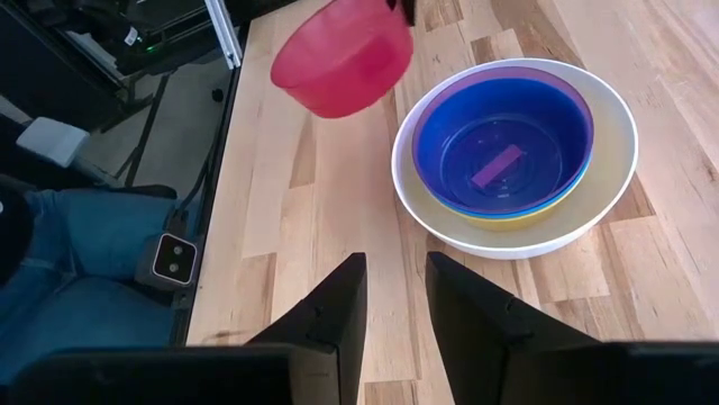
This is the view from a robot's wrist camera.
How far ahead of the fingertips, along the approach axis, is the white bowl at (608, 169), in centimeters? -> Approx. 11.9 cm
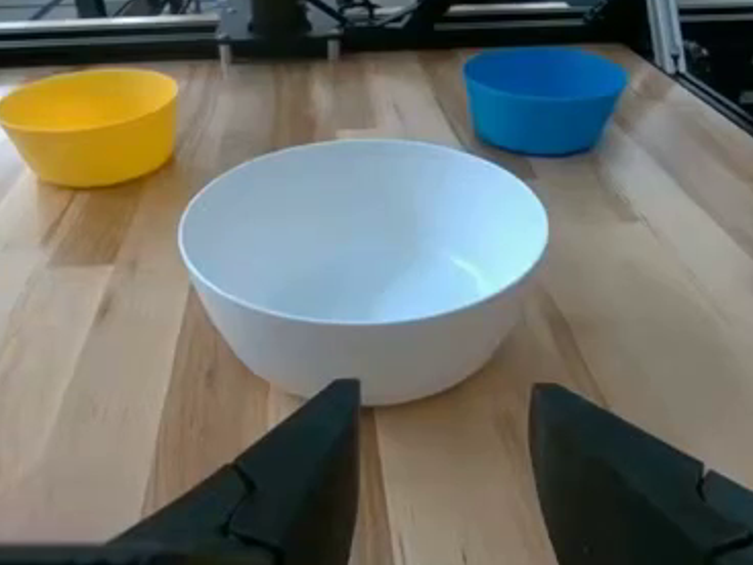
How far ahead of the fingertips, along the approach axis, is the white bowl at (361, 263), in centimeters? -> Approx. 25.1 cm
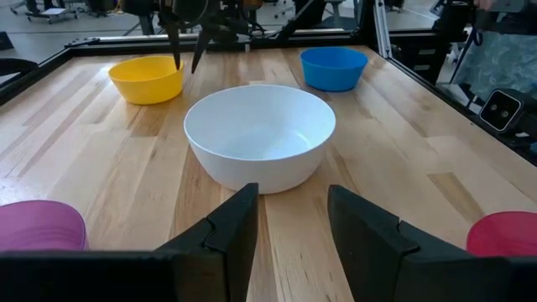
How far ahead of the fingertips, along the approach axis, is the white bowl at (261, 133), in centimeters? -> Approx. 25.4 cm
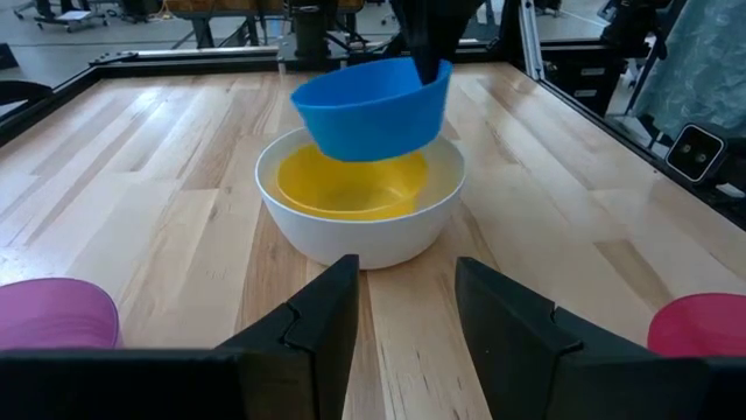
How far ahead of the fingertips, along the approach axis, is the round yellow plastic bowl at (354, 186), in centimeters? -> Approx. 25.1 cm
